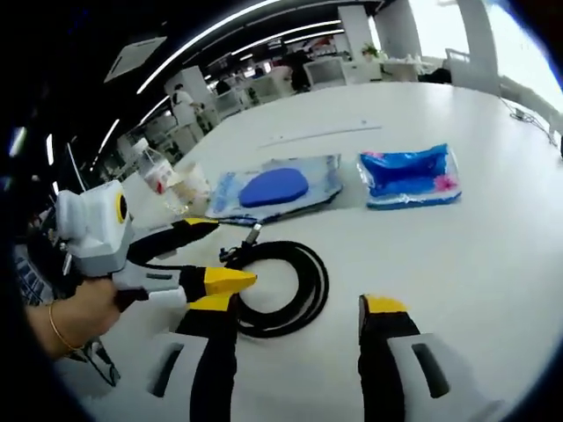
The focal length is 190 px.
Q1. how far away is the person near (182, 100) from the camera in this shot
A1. About 93.4 inches.

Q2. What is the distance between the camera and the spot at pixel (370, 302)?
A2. 3.5 inches.

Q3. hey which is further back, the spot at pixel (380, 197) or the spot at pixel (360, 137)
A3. Looks like the spot at pixel (360, 137).

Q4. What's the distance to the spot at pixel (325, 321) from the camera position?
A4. Approximately 5.5 inches.

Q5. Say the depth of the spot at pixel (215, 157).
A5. Looks like 19.7 inches.

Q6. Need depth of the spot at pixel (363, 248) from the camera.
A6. The depth is 6.9 inches.

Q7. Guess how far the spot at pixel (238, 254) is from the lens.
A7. Depth: 7.9 inches.

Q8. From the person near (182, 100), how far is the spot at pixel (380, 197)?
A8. The distance is about 140.7 inches.

